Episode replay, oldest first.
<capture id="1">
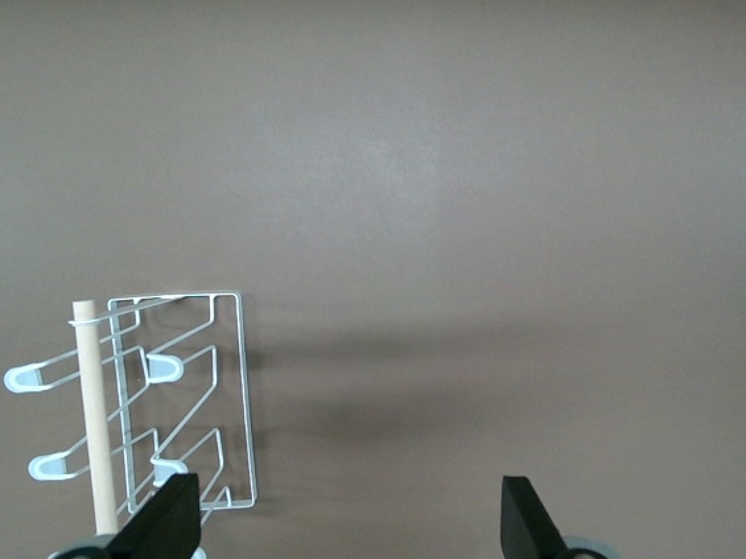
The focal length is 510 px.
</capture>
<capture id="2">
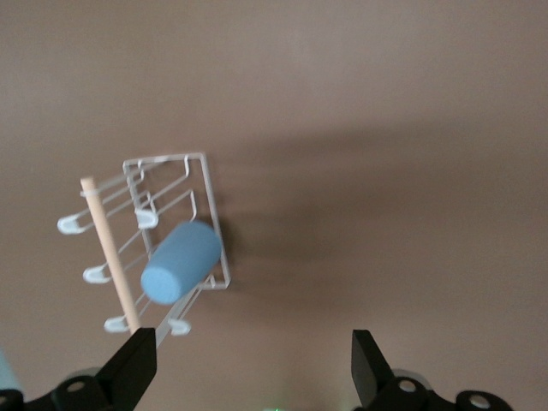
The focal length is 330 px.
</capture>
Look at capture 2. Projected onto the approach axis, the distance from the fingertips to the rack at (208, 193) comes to 346 mm.
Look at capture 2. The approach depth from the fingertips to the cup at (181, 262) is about 253 mm.
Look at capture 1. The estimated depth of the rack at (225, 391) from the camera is 525 mm.
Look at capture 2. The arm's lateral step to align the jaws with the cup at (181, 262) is 111 mm left.
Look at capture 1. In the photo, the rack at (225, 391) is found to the left of the gripper.
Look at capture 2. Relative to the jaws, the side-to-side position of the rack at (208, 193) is 94 mm left.
